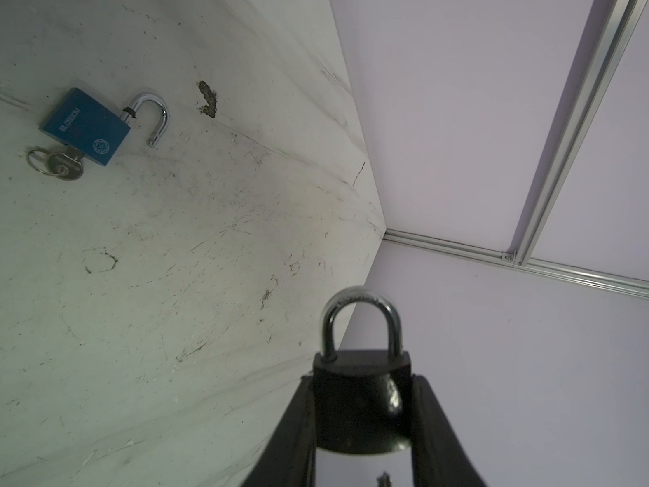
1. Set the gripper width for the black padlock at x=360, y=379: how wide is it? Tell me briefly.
The black padlock at x=360, y=379 is roughly 1.2 in across.
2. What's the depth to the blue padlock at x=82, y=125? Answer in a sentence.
The scene depth at the blue padlock at x=82, y=125 is 7.6 in.
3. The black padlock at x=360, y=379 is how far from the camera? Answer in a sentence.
In this image, the depth of the black padlock at x=360, y=379 is roughly 3.3 in.
